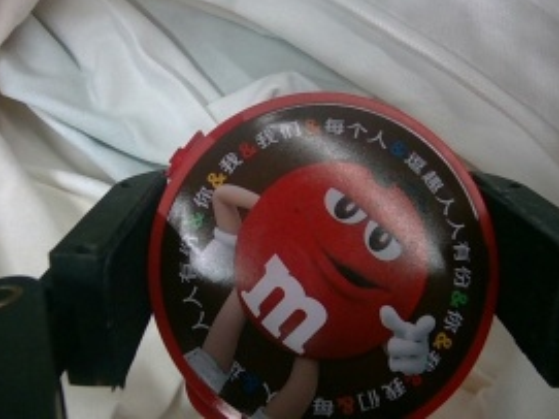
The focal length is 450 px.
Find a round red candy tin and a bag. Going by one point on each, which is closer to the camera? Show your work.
Round red candy tin: at (322, 277), depth ≈ 7.5 cm
Bag: at (52, 44), depth ≈ 20.4 cm
Compare the depths: 7.5 < 20.4
Answer: round red candy tin
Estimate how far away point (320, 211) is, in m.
0.076
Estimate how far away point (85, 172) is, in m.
0.195
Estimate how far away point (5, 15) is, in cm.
18.7
